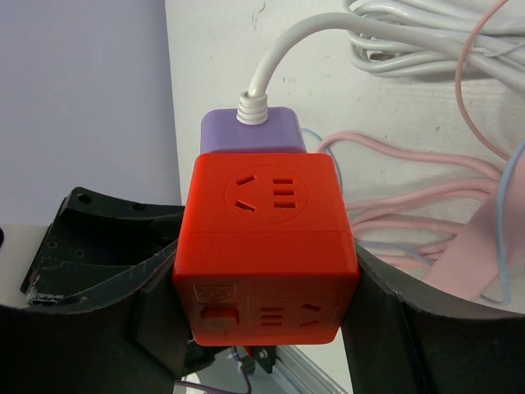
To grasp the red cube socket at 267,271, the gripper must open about 57 mm.
